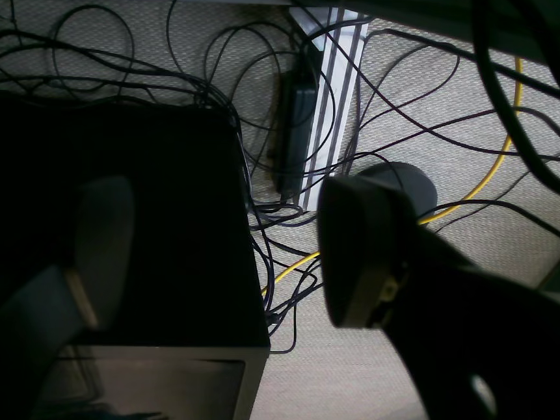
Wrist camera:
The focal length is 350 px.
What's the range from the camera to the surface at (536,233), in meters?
Somewhere near 0.948 meters.
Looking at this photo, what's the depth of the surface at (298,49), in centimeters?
58.3 centimeters from the camera.
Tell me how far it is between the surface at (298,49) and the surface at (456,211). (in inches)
Best guess: 21.6 inches.
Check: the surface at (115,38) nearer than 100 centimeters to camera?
Yes.
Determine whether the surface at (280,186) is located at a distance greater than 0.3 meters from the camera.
Yes.
